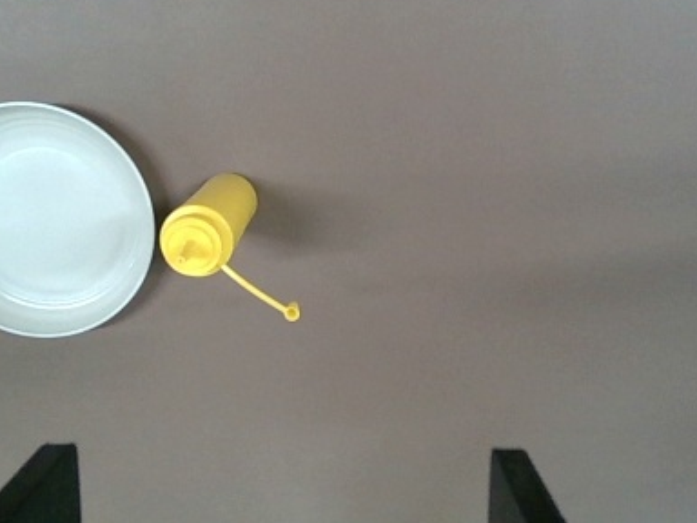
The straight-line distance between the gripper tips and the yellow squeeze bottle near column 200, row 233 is 28.4 cm.
